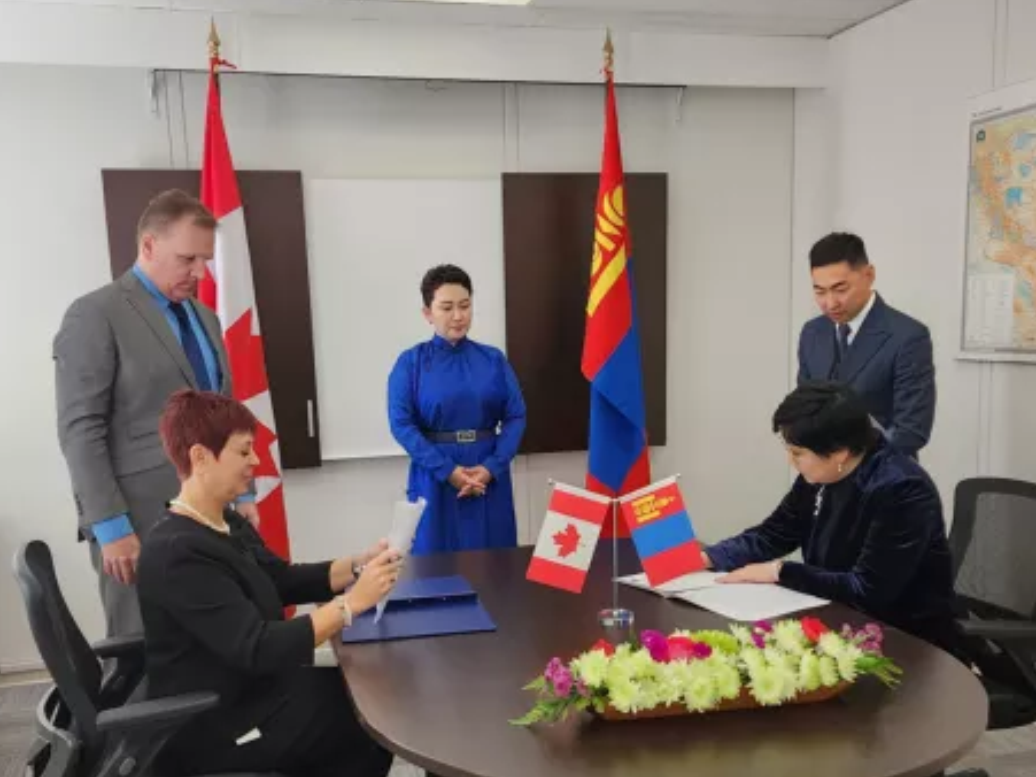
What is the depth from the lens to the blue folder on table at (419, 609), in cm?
184.5
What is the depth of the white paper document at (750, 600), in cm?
182.2
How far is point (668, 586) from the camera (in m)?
1.983
